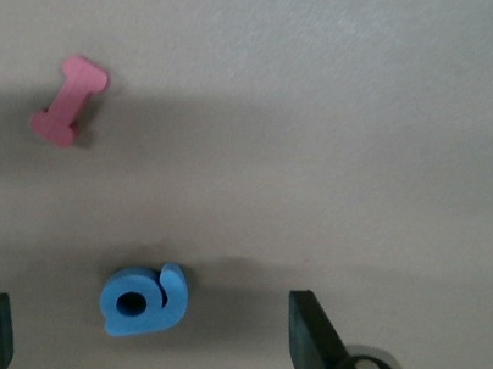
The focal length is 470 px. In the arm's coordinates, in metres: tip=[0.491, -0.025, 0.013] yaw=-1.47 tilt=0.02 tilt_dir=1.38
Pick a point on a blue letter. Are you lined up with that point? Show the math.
Blue letter: pixel (143, 300)
Going straight down, the gripper lands at: (153, 285)
Offset right in the image: about -0.004 m
Offset up in the image: about -0.008 m
Image right, in the arm's axes = (cos(yaw), sin(yaw)) = (cos(-1.47), sin(-1.47)) = (0.101, -0.995)
Image up, in the arm's axes = (-sin(yaw), cos(yaw)) = (0.995, 0.101)
Move = offset right * image right + offset up * image up = -0.004 * (0.101, -0.995) + (-0.008) * (0.995, 0.101) = (-0.008, 0.003) m
New position = tip + move = (0.491, -0.025) + (-0.008, 0.003) = (0.483, -0.022) m
Distance to move = sqrt((-0.008)^2 + 0.003^2) = 0.009 m
Lined up (within 0.02 m)? 0.009 < 0.02, so yes
